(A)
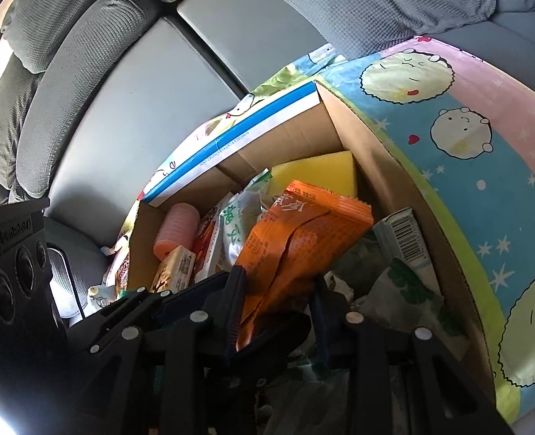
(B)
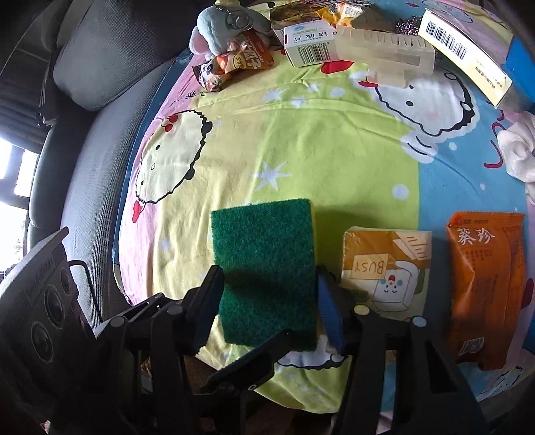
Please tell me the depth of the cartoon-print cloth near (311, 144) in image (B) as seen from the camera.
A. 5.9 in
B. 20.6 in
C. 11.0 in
A
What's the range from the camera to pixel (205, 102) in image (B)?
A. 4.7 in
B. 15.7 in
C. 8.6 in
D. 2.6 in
C
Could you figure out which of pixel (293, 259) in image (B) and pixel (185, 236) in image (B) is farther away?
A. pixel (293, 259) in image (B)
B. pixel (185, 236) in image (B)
B
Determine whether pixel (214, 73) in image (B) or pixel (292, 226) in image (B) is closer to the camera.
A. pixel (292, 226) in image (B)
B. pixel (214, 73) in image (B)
A
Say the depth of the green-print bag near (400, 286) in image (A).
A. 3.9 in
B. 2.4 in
A
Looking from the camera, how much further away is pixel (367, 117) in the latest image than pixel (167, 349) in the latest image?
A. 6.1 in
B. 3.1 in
B
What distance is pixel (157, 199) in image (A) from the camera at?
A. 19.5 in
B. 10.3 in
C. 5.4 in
B
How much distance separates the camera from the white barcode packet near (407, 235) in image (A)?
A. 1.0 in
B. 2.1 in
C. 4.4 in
C
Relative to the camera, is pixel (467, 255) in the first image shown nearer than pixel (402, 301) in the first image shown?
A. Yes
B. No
B
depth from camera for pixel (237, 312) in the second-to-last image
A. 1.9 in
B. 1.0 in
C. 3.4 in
C
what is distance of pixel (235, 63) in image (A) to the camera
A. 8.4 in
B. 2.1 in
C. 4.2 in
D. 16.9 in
D
